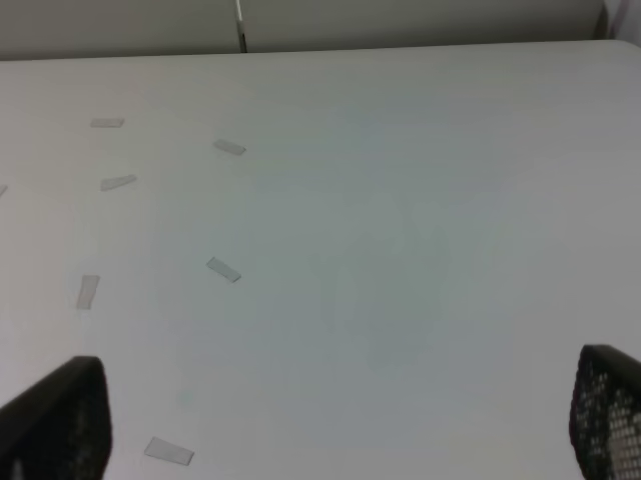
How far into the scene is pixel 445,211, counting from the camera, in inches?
about 20.5 inches
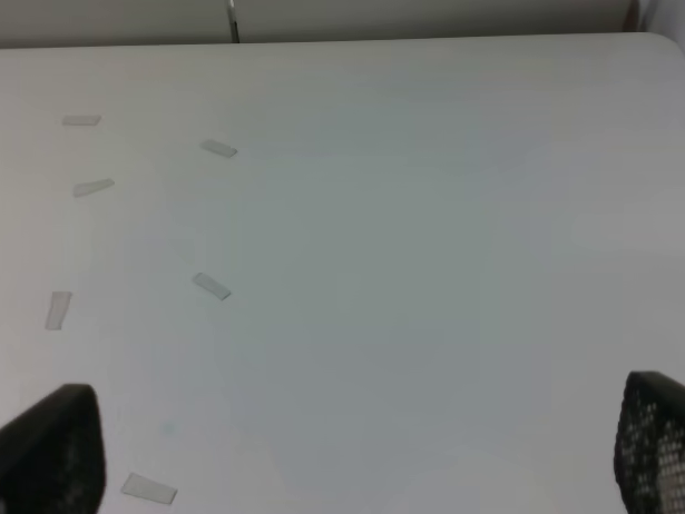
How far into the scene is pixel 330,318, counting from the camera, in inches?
about 18.0 inches
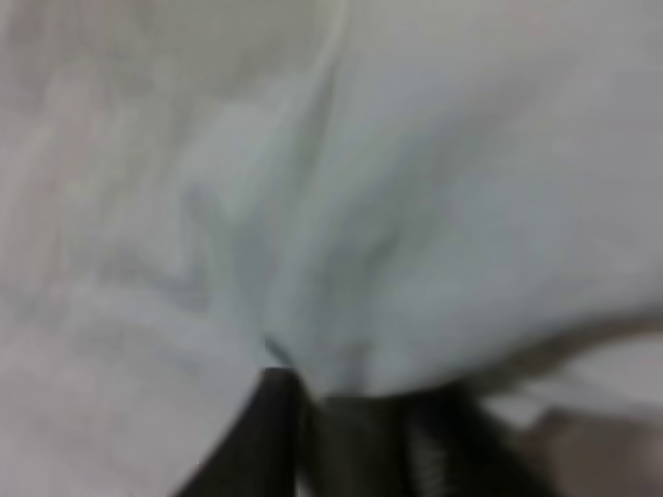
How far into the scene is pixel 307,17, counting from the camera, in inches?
about 5.9 inches
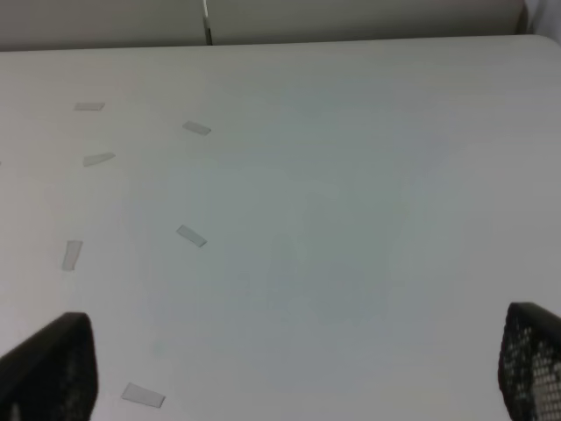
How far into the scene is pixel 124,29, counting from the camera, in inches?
about 28.3 inches
